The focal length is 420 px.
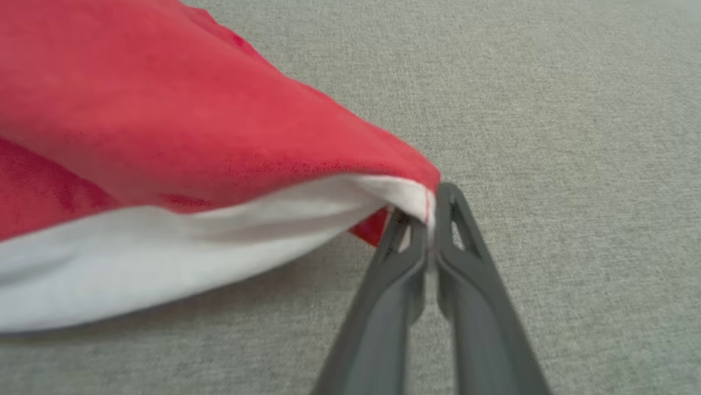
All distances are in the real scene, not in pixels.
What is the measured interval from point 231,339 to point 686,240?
0.548 feet

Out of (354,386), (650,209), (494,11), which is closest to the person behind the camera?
(354,386)

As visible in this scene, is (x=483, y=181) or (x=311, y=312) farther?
(x=483, y=181)

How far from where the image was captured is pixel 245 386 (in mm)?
120

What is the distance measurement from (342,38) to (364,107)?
5.9 cm

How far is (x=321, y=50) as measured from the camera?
214mm

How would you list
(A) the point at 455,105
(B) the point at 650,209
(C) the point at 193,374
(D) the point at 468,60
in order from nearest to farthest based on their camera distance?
(C) the point at 193,374, (B) the point at 650,209, (A) the point at 455,105, (D) the point at 468,60

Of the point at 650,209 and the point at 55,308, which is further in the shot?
the point at 650,209

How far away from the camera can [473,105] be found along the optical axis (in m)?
0.193

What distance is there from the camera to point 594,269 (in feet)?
0.460

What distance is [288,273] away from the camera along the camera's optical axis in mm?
138

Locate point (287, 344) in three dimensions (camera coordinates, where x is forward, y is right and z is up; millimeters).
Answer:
(126, -17, -41)

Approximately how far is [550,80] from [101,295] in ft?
0.696

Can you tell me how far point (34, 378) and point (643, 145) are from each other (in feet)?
0.783

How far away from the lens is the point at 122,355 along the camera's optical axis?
0.124 meters

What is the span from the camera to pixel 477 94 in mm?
198

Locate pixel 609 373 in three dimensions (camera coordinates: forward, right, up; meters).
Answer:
(0.120, 0.078, -0.054)

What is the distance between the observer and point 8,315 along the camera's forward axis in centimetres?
12.5

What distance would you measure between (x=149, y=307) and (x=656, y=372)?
153mm

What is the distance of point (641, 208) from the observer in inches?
6.15

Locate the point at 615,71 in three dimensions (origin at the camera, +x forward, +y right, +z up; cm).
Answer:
(22.0, 15.4, 7.3)

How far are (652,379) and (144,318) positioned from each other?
152 millimetres

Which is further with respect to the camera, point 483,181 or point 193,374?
point 483,181
